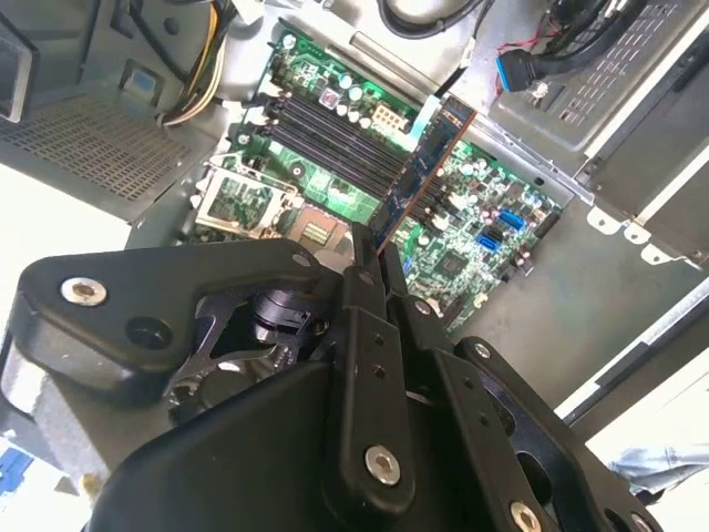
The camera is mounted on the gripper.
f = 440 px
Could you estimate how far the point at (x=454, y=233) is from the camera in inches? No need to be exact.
14 inches
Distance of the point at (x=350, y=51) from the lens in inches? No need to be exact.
12 inches
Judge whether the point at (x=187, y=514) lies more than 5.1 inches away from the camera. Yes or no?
No
